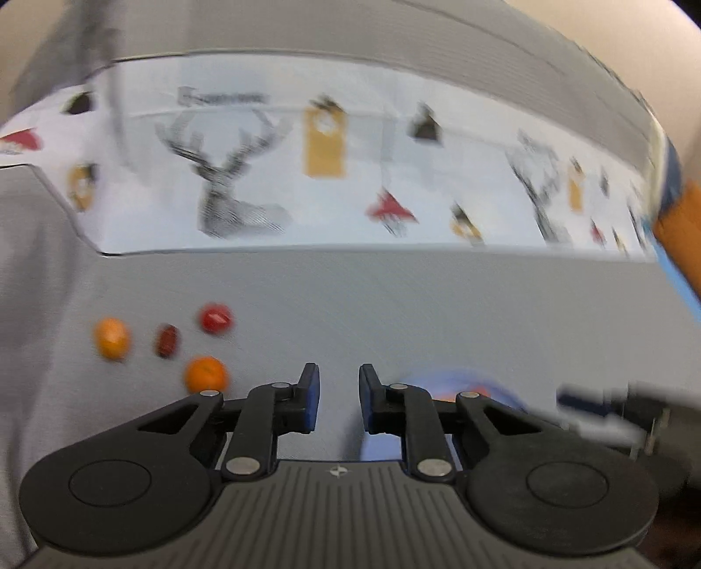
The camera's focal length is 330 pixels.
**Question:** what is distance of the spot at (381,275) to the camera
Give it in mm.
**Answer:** Close to 409 mm.

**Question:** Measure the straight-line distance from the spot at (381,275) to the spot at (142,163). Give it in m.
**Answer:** It comes to 0.386 m.

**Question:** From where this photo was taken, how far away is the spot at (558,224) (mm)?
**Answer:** The depth is 609 mm.

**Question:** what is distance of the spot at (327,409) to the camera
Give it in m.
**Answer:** Roughly 0.279 m from the viewpoint.

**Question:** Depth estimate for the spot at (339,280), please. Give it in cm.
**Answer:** I'd estimate 39.1 cm.

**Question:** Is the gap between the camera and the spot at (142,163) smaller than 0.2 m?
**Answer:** nope

